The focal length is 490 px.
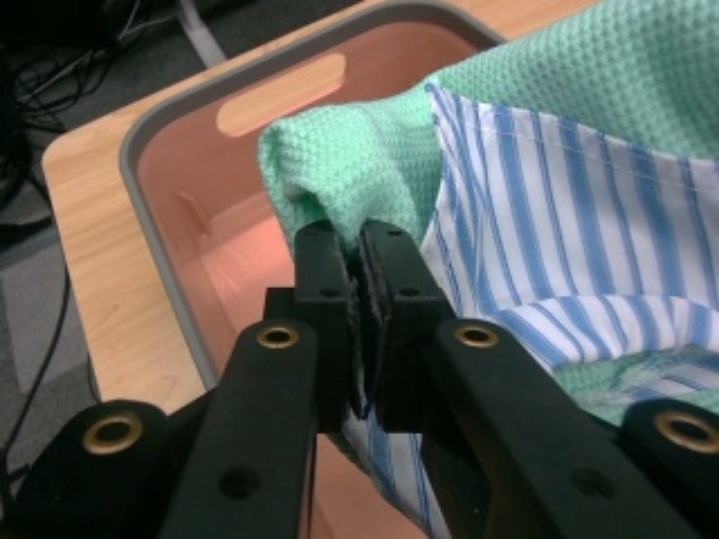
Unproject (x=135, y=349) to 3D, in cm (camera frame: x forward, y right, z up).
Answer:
(27.1, -13.0, -4.6)

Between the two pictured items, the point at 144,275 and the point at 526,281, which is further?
the point at 144,275

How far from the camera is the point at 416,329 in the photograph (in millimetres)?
80

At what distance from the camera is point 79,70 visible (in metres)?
1.57

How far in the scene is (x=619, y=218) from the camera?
12.8 centimetres

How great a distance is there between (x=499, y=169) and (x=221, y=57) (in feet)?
5.10

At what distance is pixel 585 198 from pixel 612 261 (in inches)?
0.72

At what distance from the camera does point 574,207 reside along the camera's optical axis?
0.12 meters

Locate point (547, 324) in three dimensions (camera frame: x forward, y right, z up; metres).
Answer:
(0.116, 0.043, -0.013)

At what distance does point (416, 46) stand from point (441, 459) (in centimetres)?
27.1

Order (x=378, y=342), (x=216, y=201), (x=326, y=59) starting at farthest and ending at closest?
(x=216, y=201), (x=326, y=59), (x=378, y=342)

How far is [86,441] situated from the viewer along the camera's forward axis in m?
0.05

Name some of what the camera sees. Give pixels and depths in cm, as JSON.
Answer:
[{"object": "blue-and-white striped cloth", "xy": [603, 257], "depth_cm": 12.5}, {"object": "green waffle-weave cloth", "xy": [614, 68], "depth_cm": 11.2}]

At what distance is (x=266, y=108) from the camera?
282 millimetres

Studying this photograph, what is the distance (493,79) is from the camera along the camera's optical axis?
0.426 ft

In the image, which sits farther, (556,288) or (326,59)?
(326,59)

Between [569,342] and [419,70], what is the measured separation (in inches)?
9.16

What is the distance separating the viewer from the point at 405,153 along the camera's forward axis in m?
0.12
